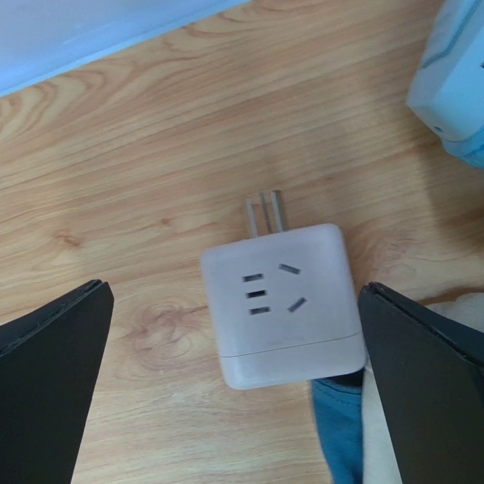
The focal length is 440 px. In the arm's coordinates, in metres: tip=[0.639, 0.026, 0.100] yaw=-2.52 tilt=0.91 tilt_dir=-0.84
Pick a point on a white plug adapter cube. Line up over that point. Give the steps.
White plug adapter cube: at (284, 302)
Going straight down, the gripper lands at: (240, 286)
Gap right in the image ~ 0.017 m
Gap up in the image ~ -0.006 m
Image right, in the arm's axes = (cos(yaw), sin(yaw)) = (cos(-2.52), sin(-2.52)) = (-0.813, -0.582)
Image up, in the arm's axes = (-sin(yaw), cos(yaw)) = (0.582, -0.813)
Move = gap right * image right + gap up * image up = 0.017 * (-0.813, -0.582) + (-0.006) * (0.582, -0.813) = (-0.017, -0.005) m
Target = tip + move = (0.639, 0.026) + (-0.017, -0.005) = (0.622, 0.021) m
Distance to move = sqrt((-0.017)**2 + (-0.005)**2) = 0.018 m
Already lined up (within 0.02 m)? 0.018 < 0.02, so yes
